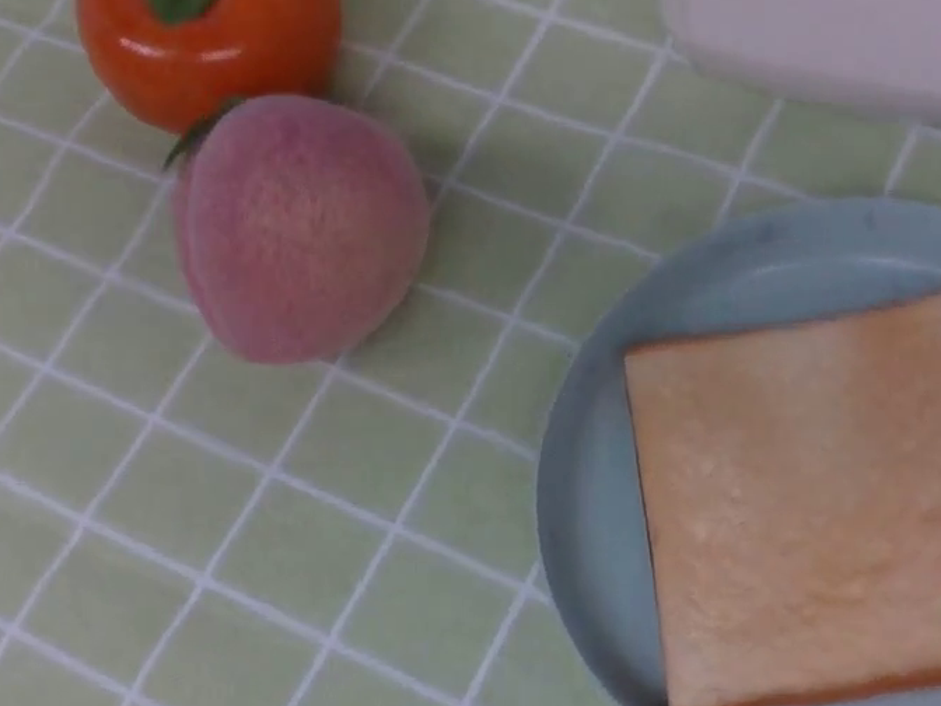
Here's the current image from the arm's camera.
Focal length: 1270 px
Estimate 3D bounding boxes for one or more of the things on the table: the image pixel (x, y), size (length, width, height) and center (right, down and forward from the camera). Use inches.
1. pink peach: [301, 224], [3.0, 2.3, 2.9], [-1.8, -1.2, 16.6] in

